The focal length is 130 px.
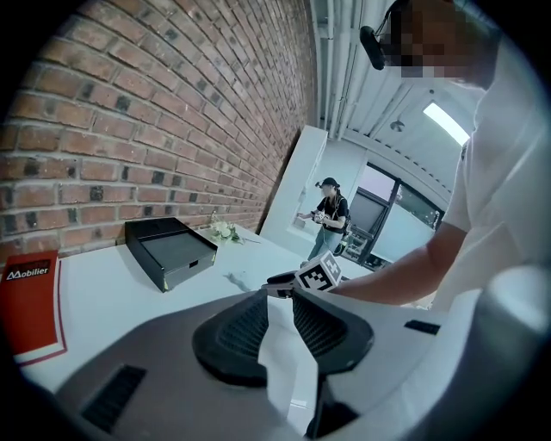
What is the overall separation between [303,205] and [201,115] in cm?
220.6

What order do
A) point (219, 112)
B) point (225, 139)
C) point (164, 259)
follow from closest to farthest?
point (164, 259), point (219, 112), point (225, 139)

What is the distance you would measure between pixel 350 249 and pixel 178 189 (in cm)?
306.6

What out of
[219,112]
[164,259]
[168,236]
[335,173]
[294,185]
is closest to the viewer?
[164,259]

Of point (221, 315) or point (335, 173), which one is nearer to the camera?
point (221, 315)

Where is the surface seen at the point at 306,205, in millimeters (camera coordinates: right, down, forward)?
(567, -328, 2402)

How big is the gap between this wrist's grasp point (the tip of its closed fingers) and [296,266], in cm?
61.5

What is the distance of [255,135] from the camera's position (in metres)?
0.699

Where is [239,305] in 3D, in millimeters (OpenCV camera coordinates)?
(-25, 56, 78)

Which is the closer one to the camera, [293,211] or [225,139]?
[225,139]

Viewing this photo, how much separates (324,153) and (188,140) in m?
2.544

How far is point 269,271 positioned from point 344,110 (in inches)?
83.03

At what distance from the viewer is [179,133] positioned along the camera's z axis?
0.321 metres

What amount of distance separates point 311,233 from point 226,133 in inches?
55.19

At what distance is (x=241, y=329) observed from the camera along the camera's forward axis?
0.218 ft

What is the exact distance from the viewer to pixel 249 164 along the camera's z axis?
797mm

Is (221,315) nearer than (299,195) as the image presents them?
Yes

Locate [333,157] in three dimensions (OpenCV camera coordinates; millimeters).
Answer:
(1115, -1293, 2277)

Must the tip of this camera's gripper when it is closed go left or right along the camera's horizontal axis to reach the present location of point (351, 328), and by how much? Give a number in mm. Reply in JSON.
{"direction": "right", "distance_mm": 25}

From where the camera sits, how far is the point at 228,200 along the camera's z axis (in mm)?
768

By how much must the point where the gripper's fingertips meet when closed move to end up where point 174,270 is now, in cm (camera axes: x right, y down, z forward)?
(-25.4, 6.0, 14.4)

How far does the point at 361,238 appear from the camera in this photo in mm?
2554

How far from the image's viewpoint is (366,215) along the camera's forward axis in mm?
2499

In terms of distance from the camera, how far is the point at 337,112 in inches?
54.75

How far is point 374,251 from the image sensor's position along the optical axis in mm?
2478

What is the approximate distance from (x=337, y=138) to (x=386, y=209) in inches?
72.19

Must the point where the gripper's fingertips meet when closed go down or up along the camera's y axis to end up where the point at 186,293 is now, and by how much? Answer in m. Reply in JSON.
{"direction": "down", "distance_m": 0.129}
